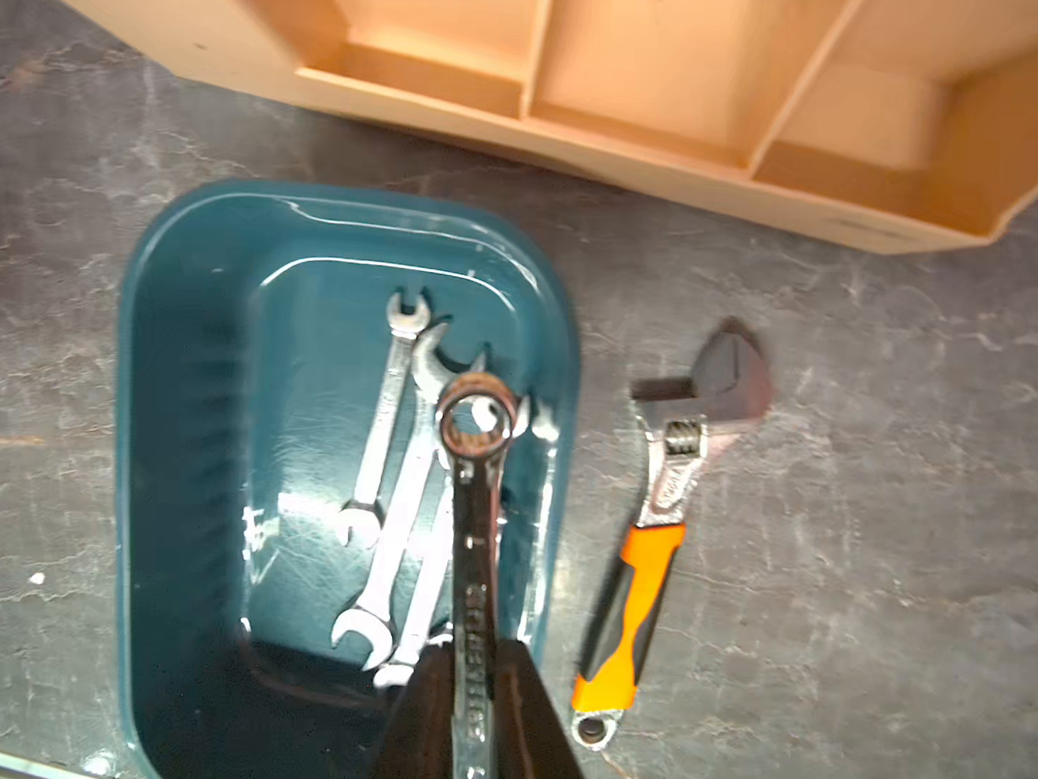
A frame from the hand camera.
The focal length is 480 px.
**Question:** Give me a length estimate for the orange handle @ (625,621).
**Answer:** approx. 9.4 cm

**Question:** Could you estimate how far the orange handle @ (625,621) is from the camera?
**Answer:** approx. 22.9 cm

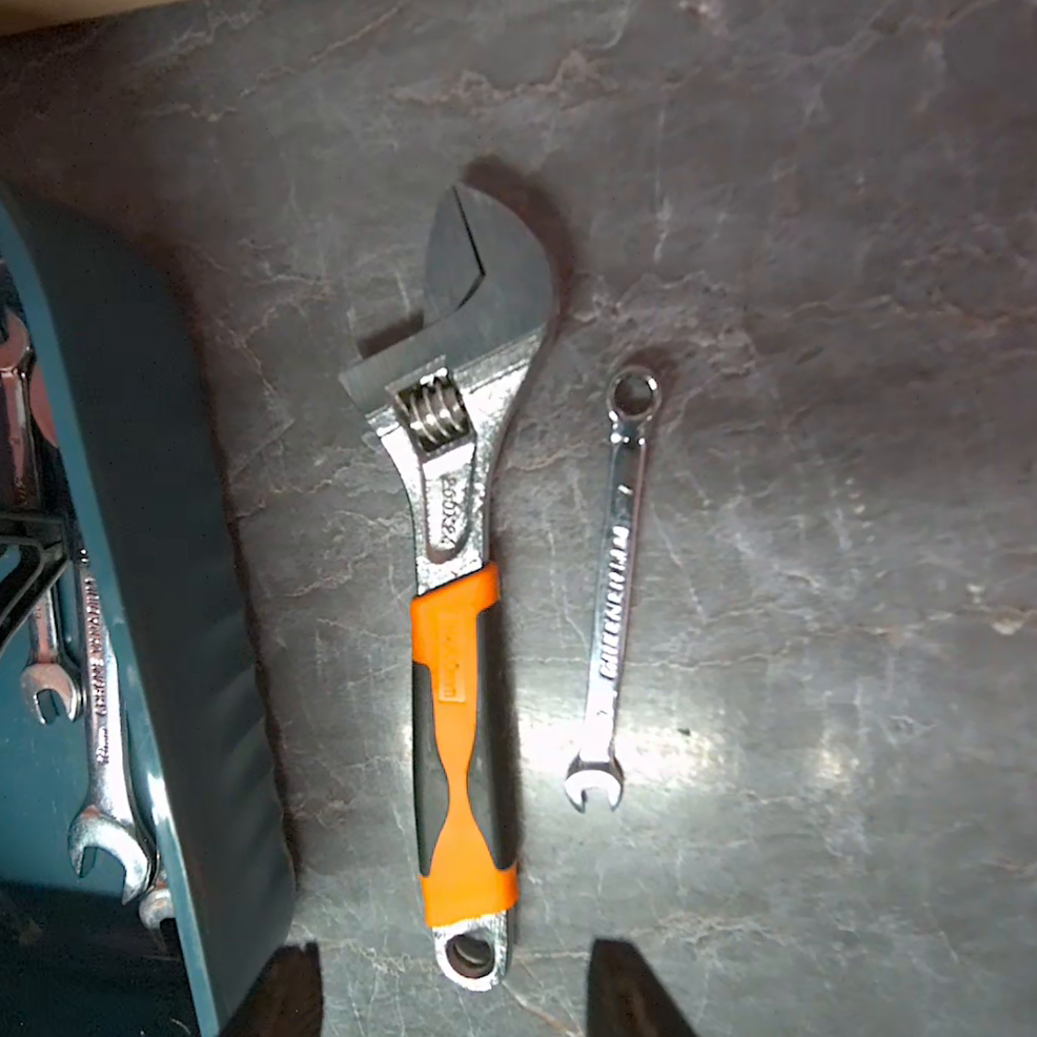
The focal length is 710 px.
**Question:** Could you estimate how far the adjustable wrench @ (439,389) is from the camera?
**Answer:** approx. 17.1 cm

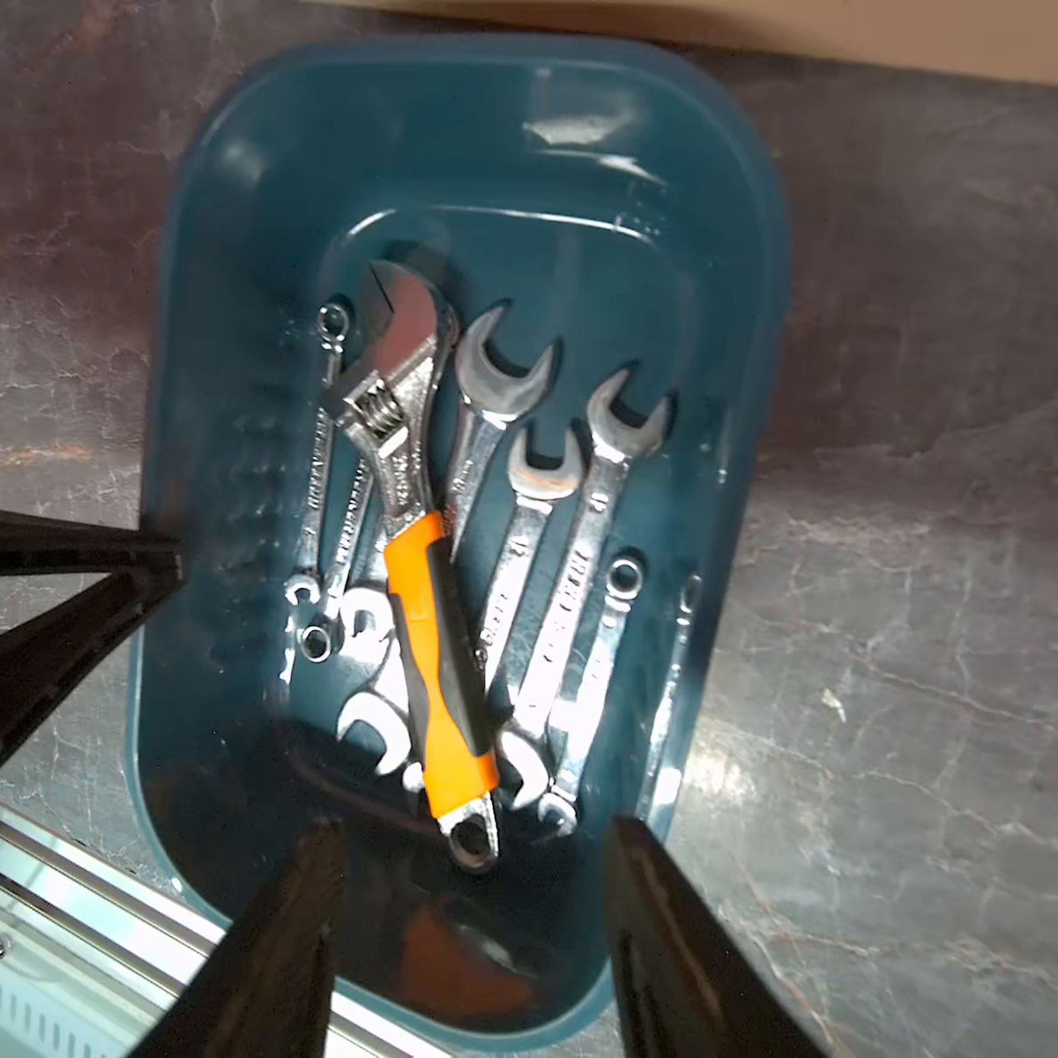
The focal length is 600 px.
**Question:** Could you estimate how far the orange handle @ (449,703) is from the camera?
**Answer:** approx. 21.3 cm

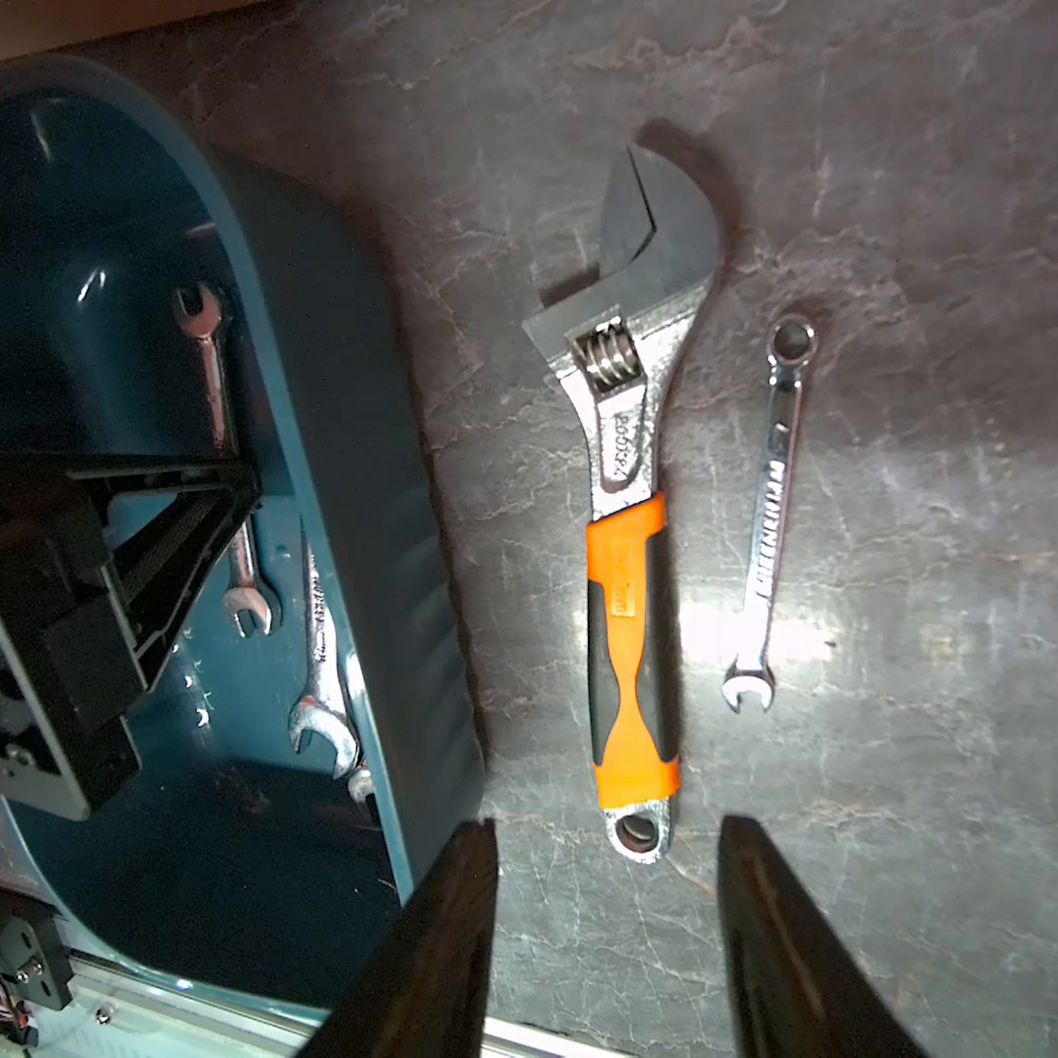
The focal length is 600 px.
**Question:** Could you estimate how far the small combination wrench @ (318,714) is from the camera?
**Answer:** approx. 23.7 cm

